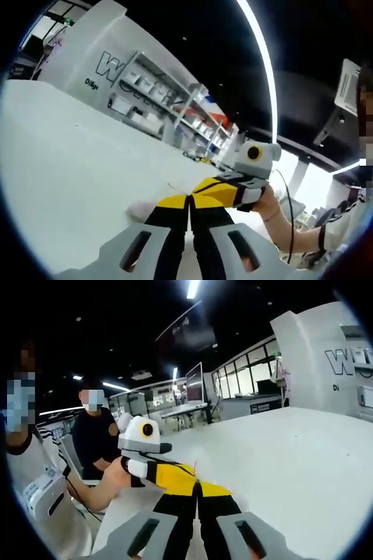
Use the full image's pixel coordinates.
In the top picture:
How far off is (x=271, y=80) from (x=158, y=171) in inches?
97.52

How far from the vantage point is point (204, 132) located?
3.577 metres

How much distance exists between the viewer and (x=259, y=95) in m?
2.895

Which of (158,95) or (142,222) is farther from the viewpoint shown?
(158,95)

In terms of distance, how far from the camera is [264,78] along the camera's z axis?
7.201ft

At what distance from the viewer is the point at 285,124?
316.4 centimetres

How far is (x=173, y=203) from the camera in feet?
0.301

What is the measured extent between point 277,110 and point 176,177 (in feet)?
10.854

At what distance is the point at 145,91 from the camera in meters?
2.118

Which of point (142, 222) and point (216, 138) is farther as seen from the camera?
point (216, 138)

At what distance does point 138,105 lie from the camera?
8.826 ft

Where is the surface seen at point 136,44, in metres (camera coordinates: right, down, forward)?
(-1.211, -2.197, 2.027)

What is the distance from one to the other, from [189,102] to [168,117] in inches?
31.13

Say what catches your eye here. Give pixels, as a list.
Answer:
- white bench (70,151)

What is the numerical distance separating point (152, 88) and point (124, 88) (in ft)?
2.255

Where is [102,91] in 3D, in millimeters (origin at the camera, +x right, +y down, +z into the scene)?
(-1088, -612, 1207)

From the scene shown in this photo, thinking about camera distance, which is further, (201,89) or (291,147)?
(291,147)

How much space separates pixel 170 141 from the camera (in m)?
2.058
